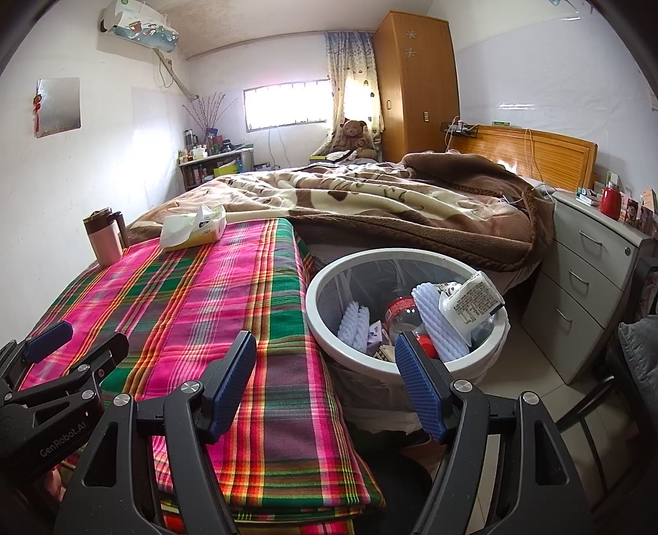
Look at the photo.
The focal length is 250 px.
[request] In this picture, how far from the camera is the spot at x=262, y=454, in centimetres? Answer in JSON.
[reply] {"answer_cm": 13.8}
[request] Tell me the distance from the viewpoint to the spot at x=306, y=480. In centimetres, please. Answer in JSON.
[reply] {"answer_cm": 12.2}
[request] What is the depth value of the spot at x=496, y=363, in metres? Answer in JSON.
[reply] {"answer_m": 0.702}
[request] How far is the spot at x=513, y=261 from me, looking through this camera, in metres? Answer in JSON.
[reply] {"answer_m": 0.570}
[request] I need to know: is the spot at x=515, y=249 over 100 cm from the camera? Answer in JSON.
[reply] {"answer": false}
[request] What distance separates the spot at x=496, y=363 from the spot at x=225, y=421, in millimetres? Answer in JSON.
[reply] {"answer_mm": 943}
